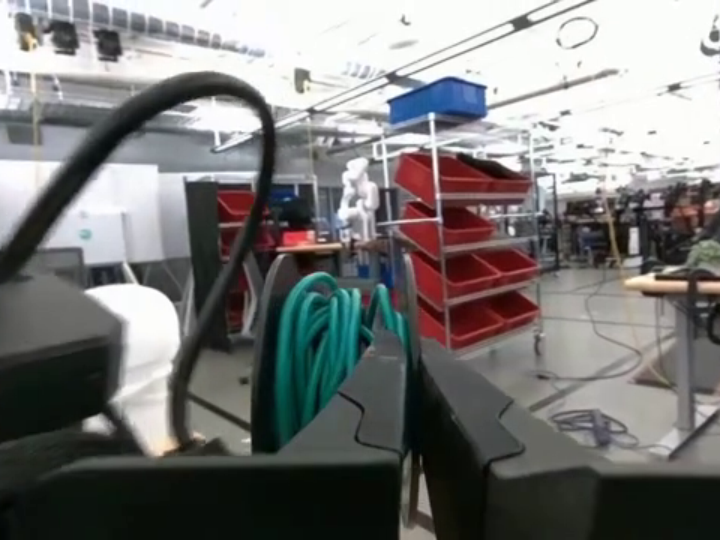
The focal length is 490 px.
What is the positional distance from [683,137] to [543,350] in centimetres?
316.7

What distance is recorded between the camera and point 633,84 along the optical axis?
4953 mm

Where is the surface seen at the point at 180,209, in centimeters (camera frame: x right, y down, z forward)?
(-180.7, -61.2, 489.3)

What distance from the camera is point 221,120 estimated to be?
17.603 feet

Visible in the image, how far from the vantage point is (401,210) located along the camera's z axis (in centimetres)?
335.6

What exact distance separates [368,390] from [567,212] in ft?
20.583

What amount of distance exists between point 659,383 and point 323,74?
159.49 inches

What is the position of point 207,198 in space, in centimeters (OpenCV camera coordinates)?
(-140.6, -65.7, 448.3)

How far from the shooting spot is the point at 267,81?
4931mm

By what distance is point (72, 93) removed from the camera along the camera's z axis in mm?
4711

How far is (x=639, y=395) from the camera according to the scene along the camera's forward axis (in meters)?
2.786

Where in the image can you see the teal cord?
(317, 345)

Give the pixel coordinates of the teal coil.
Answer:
(369,324)

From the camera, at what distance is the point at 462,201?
3.165 m

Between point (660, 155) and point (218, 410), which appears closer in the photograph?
point (218, 410)

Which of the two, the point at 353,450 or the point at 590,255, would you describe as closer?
the point at 353,450

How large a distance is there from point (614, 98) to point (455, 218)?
122.48 inches

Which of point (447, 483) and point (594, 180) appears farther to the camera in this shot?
point (594, 180)

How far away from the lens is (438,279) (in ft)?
10.057
